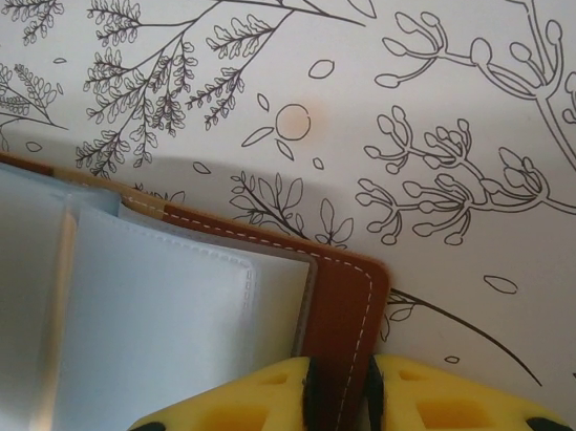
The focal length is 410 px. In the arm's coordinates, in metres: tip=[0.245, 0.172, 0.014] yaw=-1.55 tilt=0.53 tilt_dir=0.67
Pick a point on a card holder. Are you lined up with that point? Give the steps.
Card holder: at (340, 294)
Going straight down, the gripper lands at: (343, 374)
Gap right in the picture ≈ -0.001 m
Gap up in the picture ≈ 0.019 m
Picture right, in the arm's axes = (cos(yaw), sin(yaw)) = (cos(-1.55), sin(-1.55)) = (0.021, -1.000)
Picture up, in the arm's axes = (-sin(yaw), cos(yaw)) = (1.000, 0.021)
Move = gap right × picture right + gap up × picture up = -0.001 × (0.021, -1.000) + 0.019 × (1.000, 0.021) = (0.019, 0.001) m
Target = tip + move = (0.245, 0.172) + (0.019, 0.001) = (0.264, 0.173) m
Distance to move = √(0.019² + 0.001²) = 0.019 m
Lined up (within 0.02 m)? 0.019 < 0.02, so yes
